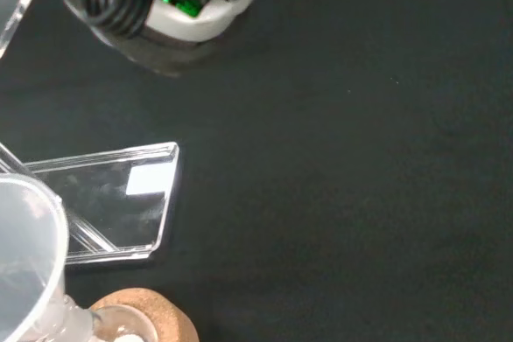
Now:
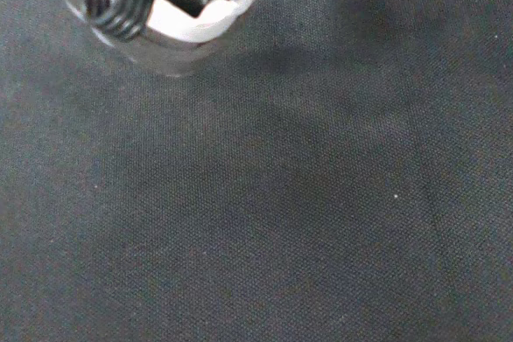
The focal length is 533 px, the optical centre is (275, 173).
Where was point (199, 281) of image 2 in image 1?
[475, 287]
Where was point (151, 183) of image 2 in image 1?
[443, 241]
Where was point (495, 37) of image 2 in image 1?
out of view
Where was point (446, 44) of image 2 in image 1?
out of view
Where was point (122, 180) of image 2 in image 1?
[428, 239]
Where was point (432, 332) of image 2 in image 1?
out of view
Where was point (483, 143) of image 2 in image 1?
out of view
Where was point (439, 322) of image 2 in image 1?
out of view
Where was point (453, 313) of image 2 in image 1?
out of view
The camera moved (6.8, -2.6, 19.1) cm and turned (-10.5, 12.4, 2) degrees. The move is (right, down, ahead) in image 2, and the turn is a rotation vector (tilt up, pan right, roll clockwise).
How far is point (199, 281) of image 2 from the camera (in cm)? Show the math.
Same point in image 1: (475, 287)
Lens distortion: small
With the camera's turn undone = (475, 287) rotated by (10.5, -12.4, -2) degrees = (351, 179)
Disparity in x = 351 - 199 = 152 px
Pixels from centre = 351 - 275 = 76 px
Depth = (focal length * move right - pixels from centre * move ahead) / disparity = (533 * 6.8 - 76 * 19.1) / 152 = (3624.4 - 1451.6) / 152 = 2172.8 / 152 = 14.3 cm
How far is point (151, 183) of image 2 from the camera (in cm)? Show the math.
Same point in image 1: (443, 241)
Lens distortion: small
With the camera's turn undone = (443, 241) rotated by (10.5, -12.4, -2) degrees = (322, 138)
Disparity in x = 322 - 151 = 171 px
Pixels from centre = 322 - 275 = 47 px
Depth = (focal length * move right - pixels from centre * move ahead) / disparity = (533 * 6.8 - 47 * 19.1) / 171 = (3624.4 - 897.7) / 171 = 2726.7 / 171 = 15.9 cm
